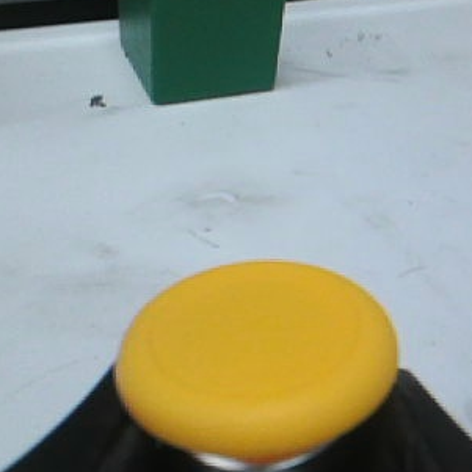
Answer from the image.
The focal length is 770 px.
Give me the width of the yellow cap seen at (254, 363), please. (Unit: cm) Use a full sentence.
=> A gripper closing on the yellow cap seen at (254, 363) needs an opening of about 3.8cm.
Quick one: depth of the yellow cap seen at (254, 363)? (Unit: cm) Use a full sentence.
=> From where the picture was taken, the yellow cap seen at (254, 363) is about 10.1cm away.
